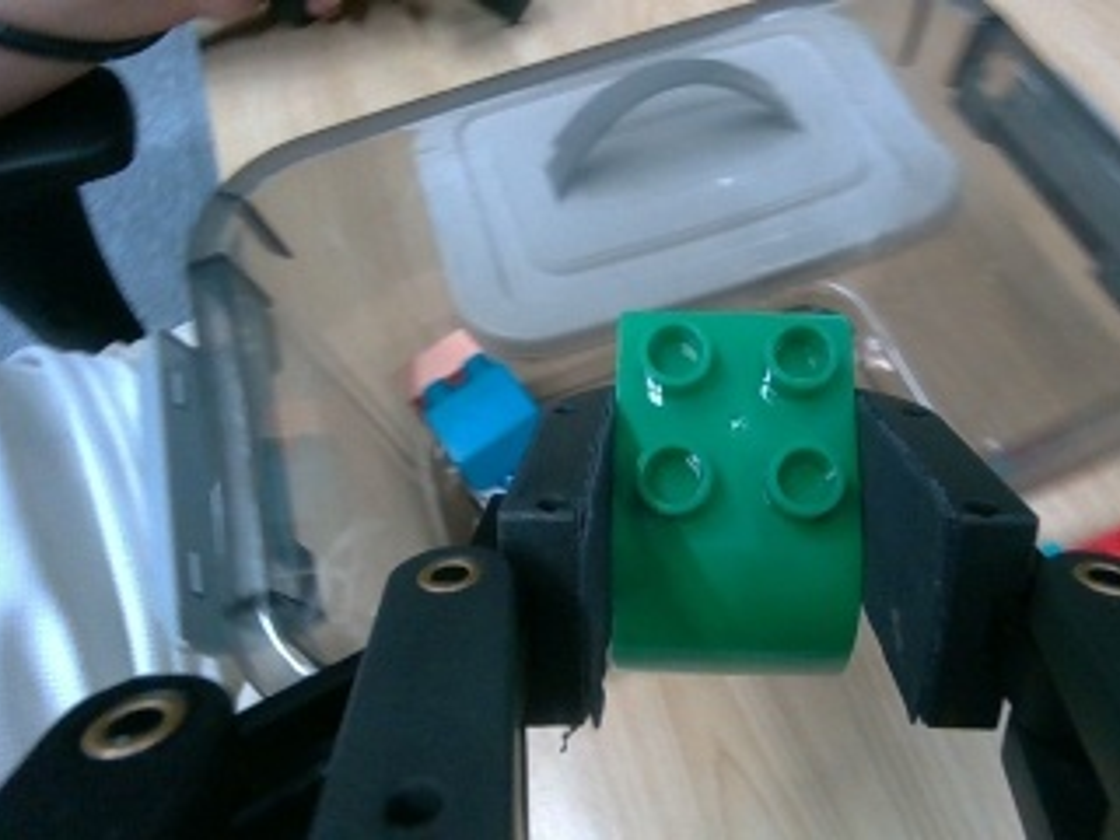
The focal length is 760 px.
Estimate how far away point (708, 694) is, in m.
0.260
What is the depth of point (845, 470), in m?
0.105
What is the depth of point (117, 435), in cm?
34.3
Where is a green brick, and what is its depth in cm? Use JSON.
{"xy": [733, 488], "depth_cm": 10.5}
